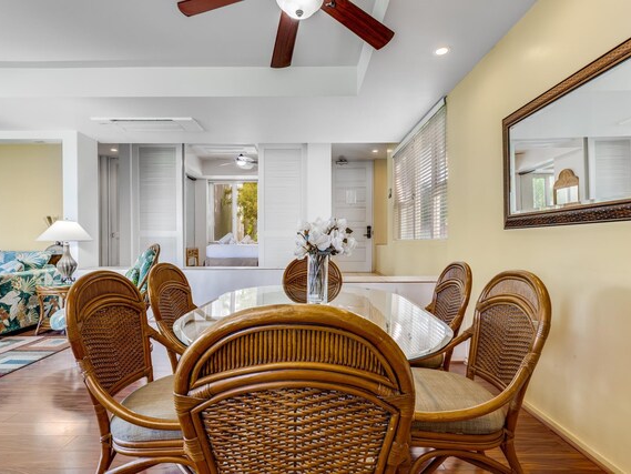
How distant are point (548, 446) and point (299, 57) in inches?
126

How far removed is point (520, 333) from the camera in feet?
4.06

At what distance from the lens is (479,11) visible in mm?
2081

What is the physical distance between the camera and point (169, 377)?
1.45 metres

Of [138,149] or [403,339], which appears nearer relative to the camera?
[403,339]

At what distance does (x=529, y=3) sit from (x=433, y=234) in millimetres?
2288

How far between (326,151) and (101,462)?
15.5ft

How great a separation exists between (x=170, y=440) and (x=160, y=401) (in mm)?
197

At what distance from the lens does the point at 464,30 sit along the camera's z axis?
7.40 feet

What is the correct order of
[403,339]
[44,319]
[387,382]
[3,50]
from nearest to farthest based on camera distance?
[387,382], [403,339], [3,50], [44,319]

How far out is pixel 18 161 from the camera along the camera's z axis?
5.11 metres

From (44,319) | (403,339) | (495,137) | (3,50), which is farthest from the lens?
(44,319)

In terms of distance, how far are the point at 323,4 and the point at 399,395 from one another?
73.3 inches

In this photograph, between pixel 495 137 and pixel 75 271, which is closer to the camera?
pixel 495 137

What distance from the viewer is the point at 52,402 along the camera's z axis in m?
2.26

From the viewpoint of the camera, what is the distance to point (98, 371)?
1.15 meters

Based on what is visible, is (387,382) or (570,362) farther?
(570,362)

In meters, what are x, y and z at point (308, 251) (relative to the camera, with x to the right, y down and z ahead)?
(-0.03, 0.07, 1.75)

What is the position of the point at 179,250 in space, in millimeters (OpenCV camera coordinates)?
(-2241, 219, 5782)

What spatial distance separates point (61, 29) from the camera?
264cm

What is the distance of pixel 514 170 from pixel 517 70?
0.63 meters

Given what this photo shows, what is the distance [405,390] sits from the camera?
0.59 metres

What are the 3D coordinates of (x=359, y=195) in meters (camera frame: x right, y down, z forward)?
(0.91, -0.85, 7.33)
